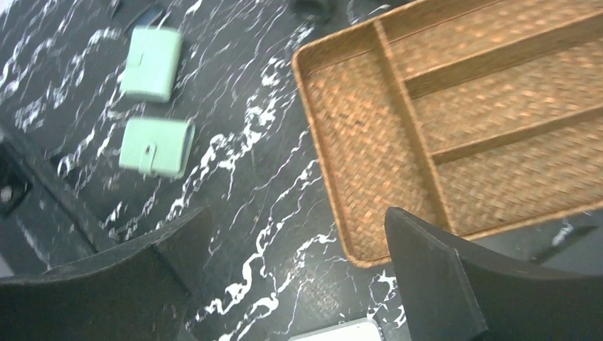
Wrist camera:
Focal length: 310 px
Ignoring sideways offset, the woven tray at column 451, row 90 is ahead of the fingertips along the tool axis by 22.2cm.
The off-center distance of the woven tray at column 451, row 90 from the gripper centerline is 18.0cm to the right.
